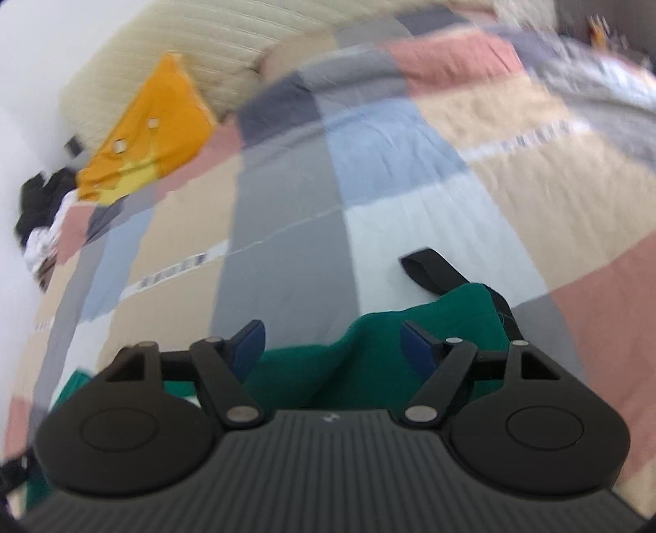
Prompt: Where along the depth axis is the surface at (145, 211), counting from the camera (metres)? Leave out the unit.
Response: 0.567

Prompt: Say the depth of the surface at (352, 276). Give it in metres. Leave out the unit.
Response: 0.280

Prompt: Is the surface at (158, 316) nearer to the camera than the surface at (531, 266), or the other way round?
Response: surface at (531, 266)

